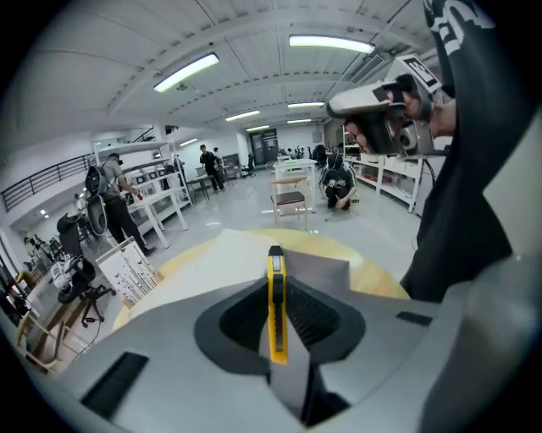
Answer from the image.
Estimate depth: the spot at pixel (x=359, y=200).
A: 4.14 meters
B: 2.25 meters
B: 2.25 meters
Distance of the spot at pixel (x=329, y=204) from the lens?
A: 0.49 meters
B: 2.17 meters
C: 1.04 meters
B: 2.17 meters
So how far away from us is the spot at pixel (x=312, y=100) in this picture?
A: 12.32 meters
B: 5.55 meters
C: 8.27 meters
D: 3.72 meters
D: 3.72 meters
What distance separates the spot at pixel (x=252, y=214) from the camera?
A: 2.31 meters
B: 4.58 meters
A: 2.31 meters
